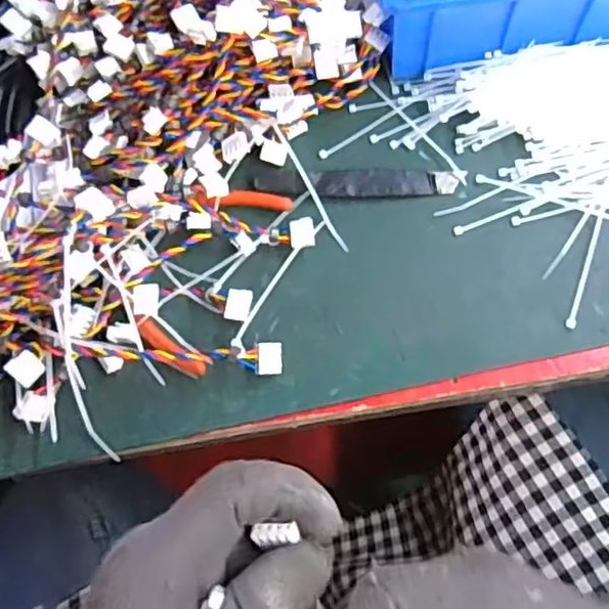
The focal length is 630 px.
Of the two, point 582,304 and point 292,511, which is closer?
point 292,511

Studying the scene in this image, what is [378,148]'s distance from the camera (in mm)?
429

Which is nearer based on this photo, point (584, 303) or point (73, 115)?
point (584, 303)

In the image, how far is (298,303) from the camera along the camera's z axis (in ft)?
1.299

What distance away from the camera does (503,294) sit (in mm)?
387

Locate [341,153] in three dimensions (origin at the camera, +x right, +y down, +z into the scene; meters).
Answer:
(0.026, -0.108, 0.429)

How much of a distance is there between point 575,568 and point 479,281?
0.722 feet

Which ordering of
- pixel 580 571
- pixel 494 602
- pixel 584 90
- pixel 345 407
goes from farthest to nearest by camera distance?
1. pixel 580 571
2. pixel 584 90
3. pixel 345 407
4. pixel 494 602

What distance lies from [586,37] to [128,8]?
32.7 cm

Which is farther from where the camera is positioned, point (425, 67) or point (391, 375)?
point (425, 67)

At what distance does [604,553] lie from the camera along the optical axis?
455 millimetres

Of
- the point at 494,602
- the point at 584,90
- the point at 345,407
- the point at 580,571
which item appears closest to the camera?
the point at 494,602

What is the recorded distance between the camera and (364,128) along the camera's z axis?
0.436 metres

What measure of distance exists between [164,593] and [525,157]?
330 mm

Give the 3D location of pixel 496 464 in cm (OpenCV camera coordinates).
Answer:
(15.2, 12.0, 51.0)

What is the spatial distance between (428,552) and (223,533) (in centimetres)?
38.1

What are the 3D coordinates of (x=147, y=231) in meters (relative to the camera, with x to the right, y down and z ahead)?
(-0.096, -0.047, 0.395)

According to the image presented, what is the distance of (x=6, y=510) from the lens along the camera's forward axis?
22.03 inches

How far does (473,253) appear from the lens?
0.398 metres

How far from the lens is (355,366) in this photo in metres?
0.381

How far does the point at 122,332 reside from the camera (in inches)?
15.22

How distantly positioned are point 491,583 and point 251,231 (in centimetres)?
24.0

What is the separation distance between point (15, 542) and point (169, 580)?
0.371 meters
